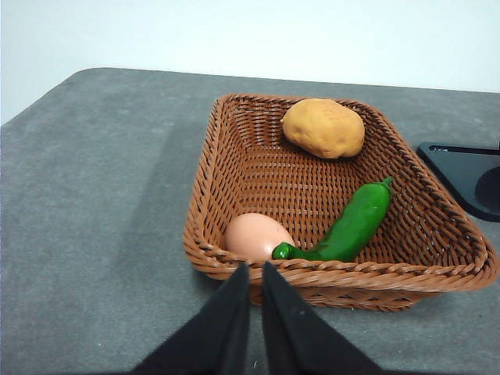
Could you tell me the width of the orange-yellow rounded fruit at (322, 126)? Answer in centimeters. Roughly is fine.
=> about 6 centimeters
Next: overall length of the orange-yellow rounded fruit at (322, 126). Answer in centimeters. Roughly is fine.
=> about 9 centimeters
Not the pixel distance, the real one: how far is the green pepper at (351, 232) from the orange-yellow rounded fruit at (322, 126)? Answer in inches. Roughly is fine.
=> about 6 inches
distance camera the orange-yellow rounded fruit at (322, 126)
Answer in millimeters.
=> about 377 millimeters
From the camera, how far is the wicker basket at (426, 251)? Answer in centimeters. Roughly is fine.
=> about 26 centimeters
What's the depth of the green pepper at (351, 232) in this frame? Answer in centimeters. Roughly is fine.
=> about 27 centimeters
